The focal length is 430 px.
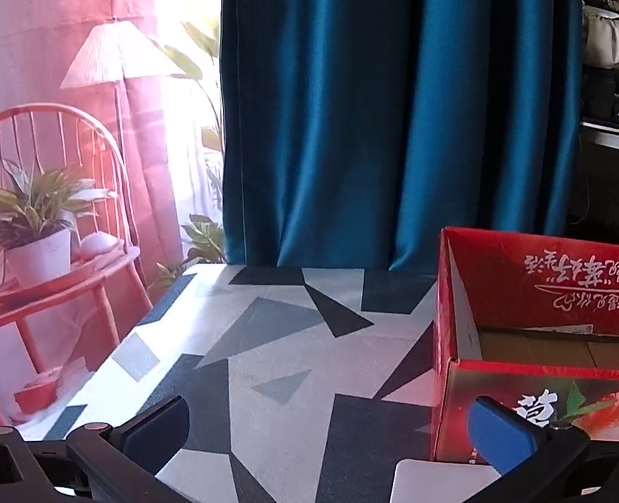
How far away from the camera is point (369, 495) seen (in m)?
0.290

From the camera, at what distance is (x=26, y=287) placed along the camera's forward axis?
70.6cm

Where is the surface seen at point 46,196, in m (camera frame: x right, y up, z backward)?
(-0.493, 0.116, -0.705)

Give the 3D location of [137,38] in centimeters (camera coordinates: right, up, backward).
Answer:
(-34.7, 43.8, -75.4)

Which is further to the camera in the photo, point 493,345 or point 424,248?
point 424,248

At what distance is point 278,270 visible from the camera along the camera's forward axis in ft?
2.134

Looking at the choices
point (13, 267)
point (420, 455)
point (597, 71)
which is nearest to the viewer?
point (420, 455)

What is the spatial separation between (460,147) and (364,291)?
230mm

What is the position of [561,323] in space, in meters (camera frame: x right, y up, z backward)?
(0.287, -0.076, -0.430)

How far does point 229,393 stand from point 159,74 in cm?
70.2

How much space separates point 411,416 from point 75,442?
0.337 m

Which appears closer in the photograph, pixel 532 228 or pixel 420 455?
pixel 420 455

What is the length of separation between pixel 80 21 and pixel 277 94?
47.9 centimetres

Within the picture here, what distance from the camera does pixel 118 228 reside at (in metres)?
0.843

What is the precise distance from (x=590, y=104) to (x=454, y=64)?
0.755ft

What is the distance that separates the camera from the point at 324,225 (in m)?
0.601

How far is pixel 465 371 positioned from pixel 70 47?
2.711ft

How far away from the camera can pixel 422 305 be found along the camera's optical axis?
539 millimetres

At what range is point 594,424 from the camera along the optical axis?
228 millimetres

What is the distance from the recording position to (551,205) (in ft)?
1.850

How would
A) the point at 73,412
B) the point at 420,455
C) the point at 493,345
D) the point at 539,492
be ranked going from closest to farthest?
the point at 539,492
the point at 420,455
the point at 73,412
the point at 493,345

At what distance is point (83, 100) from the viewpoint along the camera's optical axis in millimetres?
716

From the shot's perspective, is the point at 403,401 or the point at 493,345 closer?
the point at 403,401
